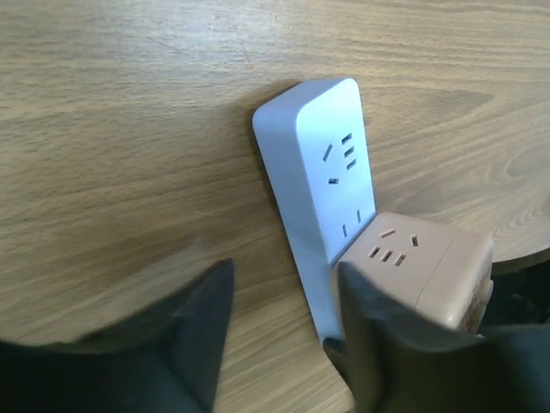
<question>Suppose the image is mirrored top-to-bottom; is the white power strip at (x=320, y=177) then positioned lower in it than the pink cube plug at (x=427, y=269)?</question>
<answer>yes</answer>
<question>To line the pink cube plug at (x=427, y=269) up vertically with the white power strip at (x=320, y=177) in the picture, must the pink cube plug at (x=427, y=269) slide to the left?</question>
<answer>yes</answer>
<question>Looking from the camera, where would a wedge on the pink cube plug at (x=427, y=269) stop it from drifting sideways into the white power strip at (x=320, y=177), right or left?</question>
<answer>left</answer>
